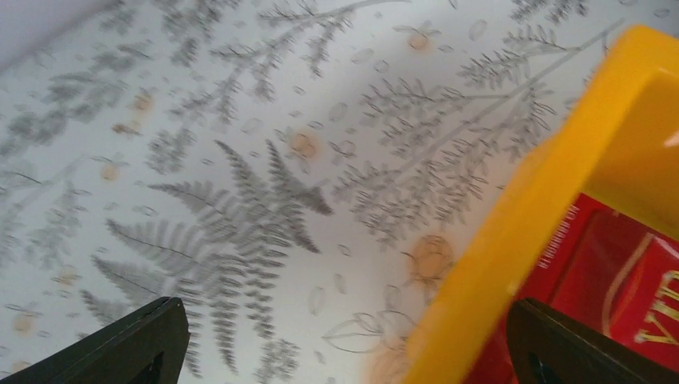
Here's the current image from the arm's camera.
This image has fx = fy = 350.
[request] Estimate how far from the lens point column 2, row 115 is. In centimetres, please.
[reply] approximately 20.1cm
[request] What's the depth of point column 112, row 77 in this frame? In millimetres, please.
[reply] approximately 195mm
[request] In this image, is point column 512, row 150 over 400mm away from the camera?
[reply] no
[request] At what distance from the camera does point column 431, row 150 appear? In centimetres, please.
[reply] approximately 16.3cm
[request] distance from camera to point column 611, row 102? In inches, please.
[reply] approximately 3.2in
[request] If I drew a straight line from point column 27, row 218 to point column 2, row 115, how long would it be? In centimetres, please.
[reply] approximately 6.6cm
